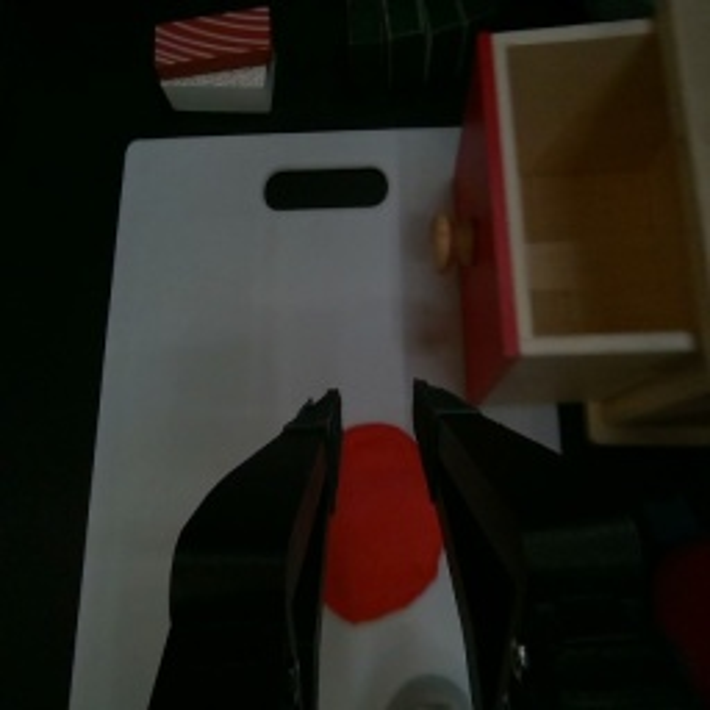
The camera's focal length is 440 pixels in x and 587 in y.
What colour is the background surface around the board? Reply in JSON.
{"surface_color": "black"}
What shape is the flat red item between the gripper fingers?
It is a rounded, roughly oval shape.
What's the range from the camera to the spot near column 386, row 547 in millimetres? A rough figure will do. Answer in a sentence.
It's roughly 239 millimetres from the lens.
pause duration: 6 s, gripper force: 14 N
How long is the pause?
6 seconds
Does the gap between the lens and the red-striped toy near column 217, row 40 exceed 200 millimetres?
Yep.
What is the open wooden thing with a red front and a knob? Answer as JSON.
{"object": "drawer"}
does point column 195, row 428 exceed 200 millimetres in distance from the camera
Yep.
